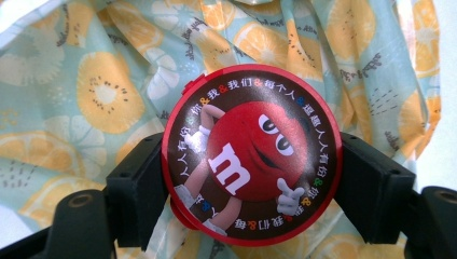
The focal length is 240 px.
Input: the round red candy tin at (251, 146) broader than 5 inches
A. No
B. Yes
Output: A
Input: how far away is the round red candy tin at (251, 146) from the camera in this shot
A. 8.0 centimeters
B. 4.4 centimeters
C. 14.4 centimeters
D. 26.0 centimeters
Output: A
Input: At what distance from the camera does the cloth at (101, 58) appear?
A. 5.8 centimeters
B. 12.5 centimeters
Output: B
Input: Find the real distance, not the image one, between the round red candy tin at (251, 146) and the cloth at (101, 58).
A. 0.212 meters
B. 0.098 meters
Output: B
